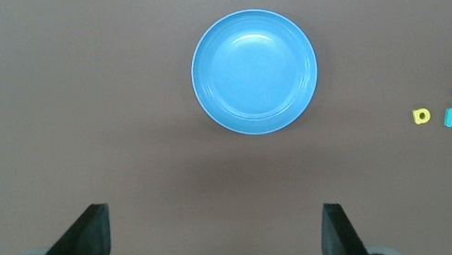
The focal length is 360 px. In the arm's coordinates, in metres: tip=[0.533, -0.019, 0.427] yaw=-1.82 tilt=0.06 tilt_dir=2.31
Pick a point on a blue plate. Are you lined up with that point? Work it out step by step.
Blue plate: pixel (254, 72)
Going straight down, the gripper lands at: (242, 76)
Offset right in the picture ≈ 0.020 m
Offset up in the picture ≈ 0.006 m
Picture right, in the arm's axes = (cos(yaw), sin(yaw)) = (cos(-1.82), sin(-1.82)) = (-0.247, -0.969)
Picture up, in the arm's axes = (-sin(yaw), cos(yaw)) = (0.969, -0.247)
Move = offset right × picture right + offset up × picture up = 0.020 × (-0.247, -0.969) + 0.006 × (0.969, -0.247) = (0.001, -0.021) m
New position = tip + move = (0.533, -0.019) + (0.001, -0.021) = (0.534, -0.040) m
Distance to move = √(0.001² + (-0.021)²) = 0.021 m
Lined up (within 0.02 m)? 0.021 ≥ 0.02, so no
